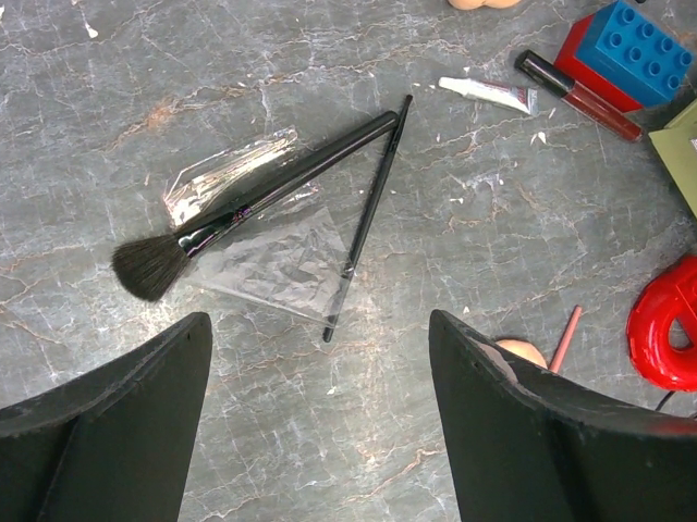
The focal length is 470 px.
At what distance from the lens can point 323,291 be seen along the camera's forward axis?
301 millimetres

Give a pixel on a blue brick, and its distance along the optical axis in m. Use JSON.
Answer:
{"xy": [634, 48], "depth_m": 0.288}

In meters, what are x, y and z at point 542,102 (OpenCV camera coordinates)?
(0.130, -0.107, 0.322)

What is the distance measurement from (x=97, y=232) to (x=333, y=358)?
16.3 cm

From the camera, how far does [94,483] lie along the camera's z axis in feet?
0.230

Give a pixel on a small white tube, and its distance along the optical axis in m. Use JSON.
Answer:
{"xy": [487, 95], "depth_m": 0.307}

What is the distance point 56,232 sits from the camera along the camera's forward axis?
25.9cm

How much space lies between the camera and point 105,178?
263 mm

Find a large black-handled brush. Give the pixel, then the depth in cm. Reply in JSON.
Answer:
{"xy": [247, 202], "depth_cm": 27.8}

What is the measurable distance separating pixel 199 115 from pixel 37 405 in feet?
0.743

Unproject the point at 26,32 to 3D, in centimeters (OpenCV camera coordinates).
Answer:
(-17.5, -12.5, 24.5)

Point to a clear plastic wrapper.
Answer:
(280, 261)

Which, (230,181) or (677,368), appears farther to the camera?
(677,368)

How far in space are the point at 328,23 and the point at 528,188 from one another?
17.0 cm

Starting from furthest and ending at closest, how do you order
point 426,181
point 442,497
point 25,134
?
1. point 442,497
2. point 426,181
3. point 25,134

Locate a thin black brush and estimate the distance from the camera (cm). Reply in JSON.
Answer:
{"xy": [368, 216], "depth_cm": 30.0}

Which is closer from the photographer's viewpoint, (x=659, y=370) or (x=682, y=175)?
(x=682, y=175)

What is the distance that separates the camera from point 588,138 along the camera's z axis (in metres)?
0.333

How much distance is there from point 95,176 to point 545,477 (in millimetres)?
270

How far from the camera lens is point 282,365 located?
30.0 centimetres

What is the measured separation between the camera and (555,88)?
1.031 ft

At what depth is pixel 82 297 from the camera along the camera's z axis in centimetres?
26.7

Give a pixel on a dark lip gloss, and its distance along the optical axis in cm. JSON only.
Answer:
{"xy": [581, 95], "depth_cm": 31.5}
